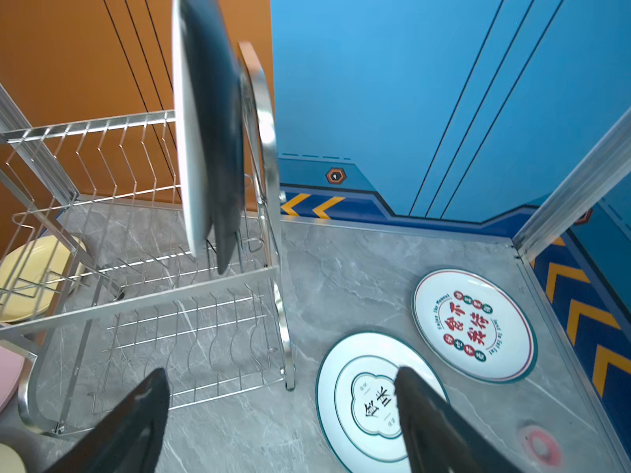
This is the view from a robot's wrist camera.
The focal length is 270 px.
1. Quick one: depth of the surface at (115, 330)?
46.1 centimetres
2. In the actual world, the surface at (447, 457) is how far from the surface at (224, 324)?
47.6 centimetres
3. Which sits closer to the camera, the surface at (447, 457) or the surface at (396, 104), in this frame?
the surface at (447, 457)
4. Camera-to-surface at (243, 367) range?
44.9 centimetres
5. What's the camera's distance to the surface at (506, 64)?
44.5 centimetres
6. Does the surface at (224, 324) lie beyond 100 centimetres of the camera?
no
7. 100 centimetres: is the surface at (418, 320) farther than that from the camera?
no
